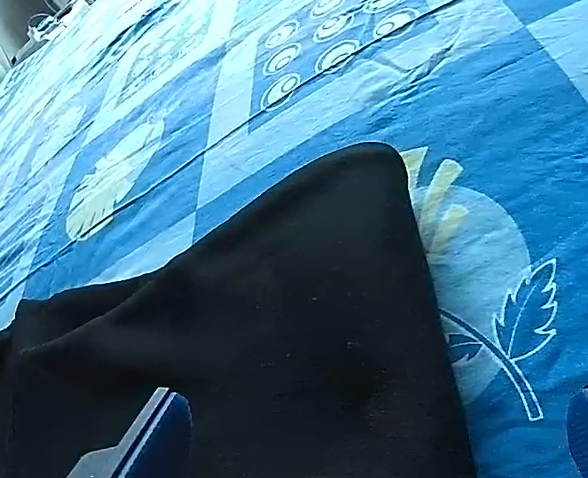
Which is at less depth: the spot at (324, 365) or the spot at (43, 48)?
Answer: The spot at (324, 365)
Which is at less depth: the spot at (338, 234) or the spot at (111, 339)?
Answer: The spot at (338, 234)
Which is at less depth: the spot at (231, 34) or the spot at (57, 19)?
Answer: The spot at (231, 34)
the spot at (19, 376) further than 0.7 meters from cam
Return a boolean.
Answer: False
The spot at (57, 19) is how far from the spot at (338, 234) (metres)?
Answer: Approximately 2.304 meters
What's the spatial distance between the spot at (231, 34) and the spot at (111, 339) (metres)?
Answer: Approximately 0.363 meters
